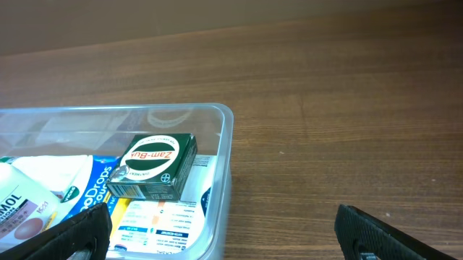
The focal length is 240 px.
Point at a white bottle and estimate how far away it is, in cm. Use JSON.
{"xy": [30, 203], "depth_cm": 20.8}
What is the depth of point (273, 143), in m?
0.299
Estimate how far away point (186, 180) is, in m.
0.218
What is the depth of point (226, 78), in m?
0.420
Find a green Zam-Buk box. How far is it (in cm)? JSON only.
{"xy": [148, 177], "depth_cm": 19.6}
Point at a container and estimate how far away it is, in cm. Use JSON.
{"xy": [82, 130], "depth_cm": 25.2}
